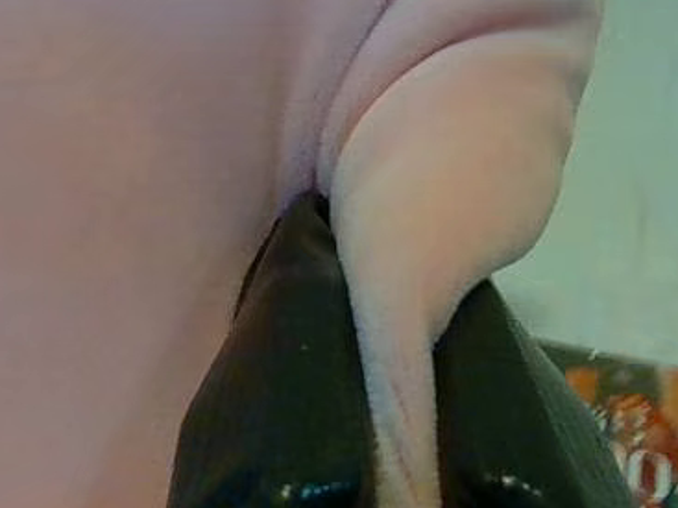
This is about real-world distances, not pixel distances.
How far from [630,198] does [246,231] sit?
518mm

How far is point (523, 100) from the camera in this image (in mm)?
89

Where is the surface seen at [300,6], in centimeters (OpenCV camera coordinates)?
(-0.5, -3.2, 9.5)

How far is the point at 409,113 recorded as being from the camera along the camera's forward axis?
0.085 meters

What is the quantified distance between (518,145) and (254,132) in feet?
0.109

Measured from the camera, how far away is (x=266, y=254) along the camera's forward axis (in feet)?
0.243

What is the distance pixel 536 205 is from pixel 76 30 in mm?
58

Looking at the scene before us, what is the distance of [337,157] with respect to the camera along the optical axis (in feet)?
0.286

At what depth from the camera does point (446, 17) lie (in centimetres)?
9.1

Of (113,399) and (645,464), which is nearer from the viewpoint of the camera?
(113,399)

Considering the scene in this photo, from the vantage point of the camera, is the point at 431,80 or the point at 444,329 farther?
the point at 431,80

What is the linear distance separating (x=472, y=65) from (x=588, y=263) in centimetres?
43.7

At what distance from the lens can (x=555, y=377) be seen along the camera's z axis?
6.5 cm

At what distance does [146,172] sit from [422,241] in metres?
0.041

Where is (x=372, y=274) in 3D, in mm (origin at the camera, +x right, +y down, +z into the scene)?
(3, 2, 68)

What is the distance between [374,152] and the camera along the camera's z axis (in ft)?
0.267

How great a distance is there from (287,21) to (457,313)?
48 millimetres

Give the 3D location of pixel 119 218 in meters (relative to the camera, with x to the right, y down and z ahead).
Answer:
(-0.028, -0.004, 0.094)

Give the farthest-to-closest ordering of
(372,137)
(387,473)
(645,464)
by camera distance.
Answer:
(645,464)
(372,137)
(387,473)

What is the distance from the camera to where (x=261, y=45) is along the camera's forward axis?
9.5 centimetres

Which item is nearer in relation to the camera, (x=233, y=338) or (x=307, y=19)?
(x=233, y=338)

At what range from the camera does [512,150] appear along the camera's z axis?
83mm

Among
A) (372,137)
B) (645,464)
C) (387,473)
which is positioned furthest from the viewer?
(645,464)
